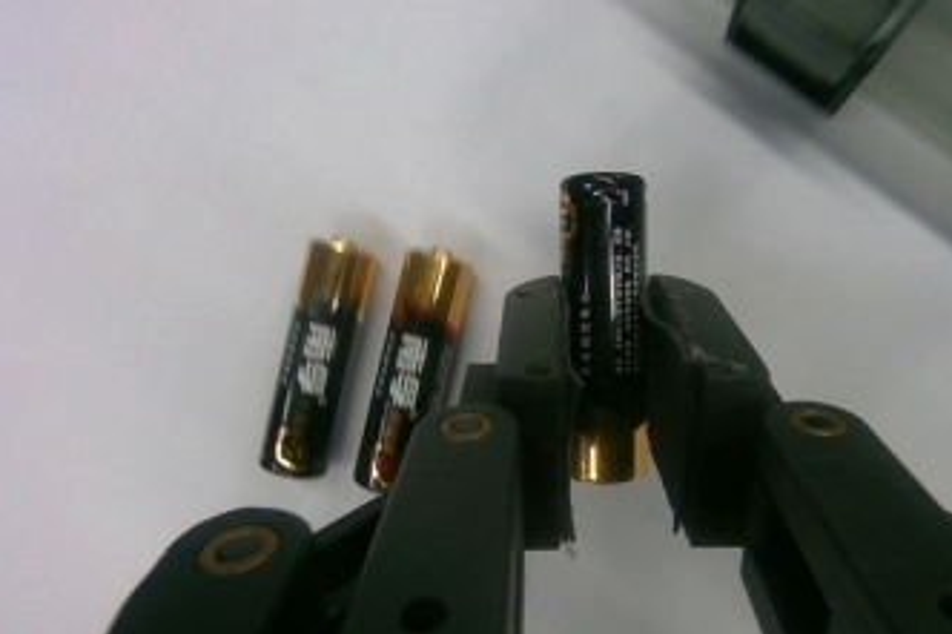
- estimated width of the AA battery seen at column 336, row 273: 1.2 cm
